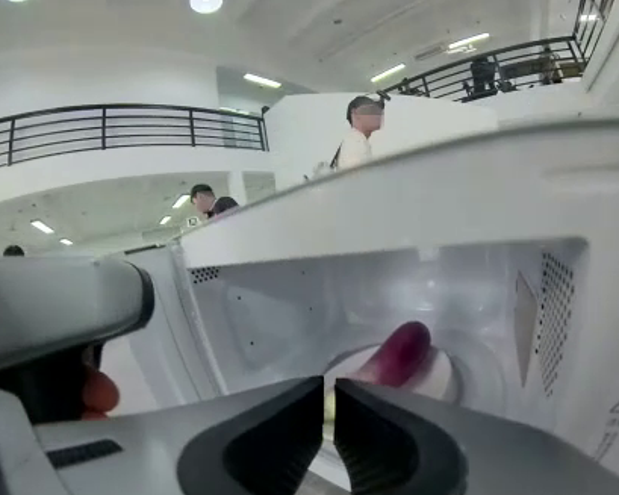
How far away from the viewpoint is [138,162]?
3.114 meters

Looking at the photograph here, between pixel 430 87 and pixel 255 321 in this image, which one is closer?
pixel 255 321

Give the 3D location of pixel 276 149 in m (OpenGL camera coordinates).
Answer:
(-0.633, 1.829, -4.161)

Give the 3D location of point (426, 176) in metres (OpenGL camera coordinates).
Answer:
(0.039, 0.025, -0.072)

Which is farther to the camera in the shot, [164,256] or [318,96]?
[318,96]

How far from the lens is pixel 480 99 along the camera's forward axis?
9.334 ft

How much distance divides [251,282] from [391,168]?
0.225 metres

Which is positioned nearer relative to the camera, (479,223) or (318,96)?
(479,223)

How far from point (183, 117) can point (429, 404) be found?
479.0 cm

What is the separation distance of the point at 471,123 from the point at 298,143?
2.574 meters

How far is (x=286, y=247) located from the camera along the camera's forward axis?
126 mm

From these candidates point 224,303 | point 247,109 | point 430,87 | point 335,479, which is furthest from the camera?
point 247,109

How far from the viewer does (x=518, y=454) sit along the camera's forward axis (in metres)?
0.031

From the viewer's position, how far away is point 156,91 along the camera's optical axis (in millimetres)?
3282

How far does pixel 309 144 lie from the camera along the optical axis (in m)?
3.540

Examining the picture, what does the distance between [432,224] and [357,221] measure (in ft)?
0.100

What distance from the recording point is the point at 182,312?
21.3 centimetres

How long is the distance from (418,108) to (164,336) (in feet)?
10.449

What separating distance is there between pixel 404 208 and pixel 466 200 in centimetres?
2.2

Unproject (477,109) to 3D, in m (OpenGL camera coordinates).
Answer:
(1.838, 1.631, -2.028)

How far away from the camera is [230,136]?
4202 millimetres

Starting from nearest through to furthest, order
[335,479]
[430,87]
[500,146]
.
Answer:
[500,146], [335,479], [430,87]

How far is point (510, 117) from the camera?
254.5 centimetres
